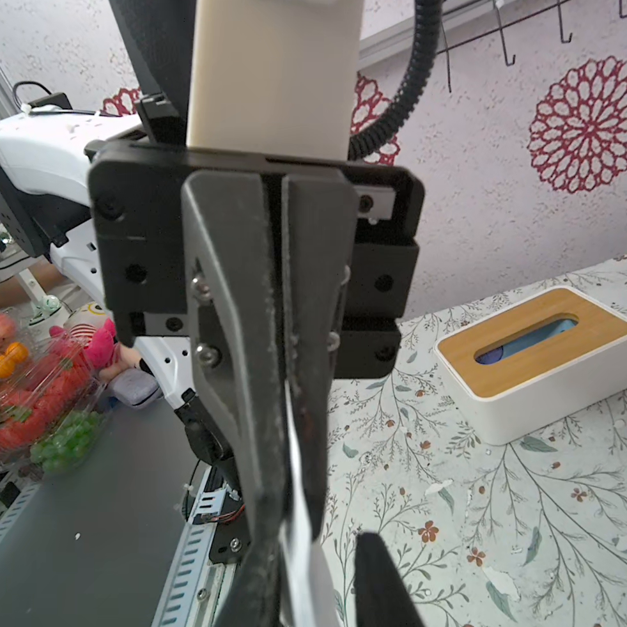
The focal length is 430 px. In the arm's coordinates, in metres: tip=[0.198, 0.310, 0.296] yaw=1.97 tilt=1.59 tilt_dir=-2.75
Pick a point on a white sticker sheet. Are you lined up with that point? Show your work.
White sticker sheet: at (309, 578)
Going straight down, the gripper lands at: (320, 559)
Error right in the image ≈ 0.002 m
Error up in the image ≈ -0.013 m
Image right, in the arm's axes = (cos(yaw), sin(yaw)) = (cos(1.97), sin(1.97)) = (-0.389, 0.921)
Image up, in the arm's axes = (-sin(yaw), cos(yaw)) = (-0.921, -0.389)
Move = error right * image right + error up * image up = 0.002 * (-0.389, 0.921) + (-0.013) * (-0.921, -0.389) = (0.011, 0.007) m
New position = tip + move = (0.198, 0.310) + (0.011, 0.007) = (0.209, 0.317) m
Distance to move = sqrt(0.011^2 + 0.007^2) = 0.013 m
Lined up (within 0.02 m)? 0.013 < 0.02, so yes
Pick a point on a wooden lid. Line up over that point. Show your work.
Wooden lid: at (539, 350)
Going straight down, the gripper lands at: (320, 559)
Error right in the image ≈ 0.168 m
Error up in the image ≈ 0.327 m
Image right, in the arm's axes = (cos(yaw), sin(yaw)) = (cos(1.97), sin(1.97)) = (-0.389, 0.921)
Image up, in the arm's axes = (-sin(yaw), cos(yaw)) = (-0.921, -0.389)
Move = error right * image right + error up * image up = 0.168 * (-0.389, 0.921) + 0.327 * (-0.921, -0.389) = (-0.367, 0.028) m
New position = tip + move = (0.198, 0.310) + (-0.367, 0.028) = (-0.169, 0.338) m
Distance to move = sqrt((-0.367)^2 + 0.028^2) = 0.368 m
Lined up before moving (within 0.02 m)? 0.368 >= 0.02, so no
